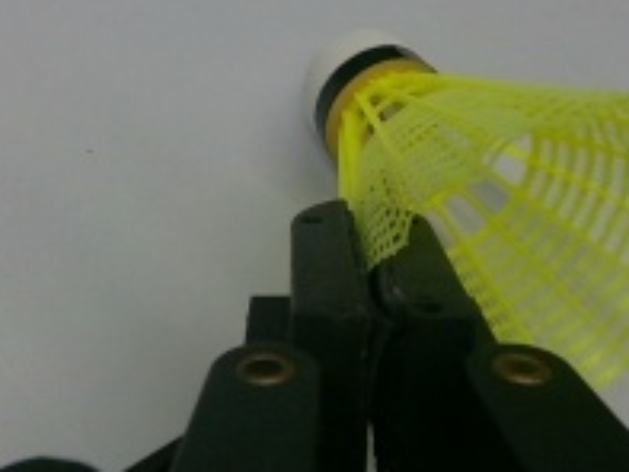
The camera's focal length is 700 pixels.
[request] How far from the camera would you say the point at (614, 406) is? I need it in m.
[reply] The point at (614, 406) sits about 0.124 meters away.
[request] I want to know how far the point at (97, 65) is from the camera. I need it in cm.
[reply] That's 15.5 centimeters.
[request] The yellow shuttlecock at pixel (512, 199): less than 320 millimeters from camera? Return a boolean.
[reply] True
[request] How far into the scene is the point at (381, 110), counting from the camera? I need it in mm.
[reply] Maybe 114 millimeters.
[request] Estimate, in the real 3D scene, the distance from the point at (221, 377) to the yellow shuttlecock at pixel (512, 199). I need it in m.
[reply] Approximately 0.085 meters.
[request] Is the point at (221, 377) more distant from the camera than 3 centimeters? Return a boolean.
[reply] True
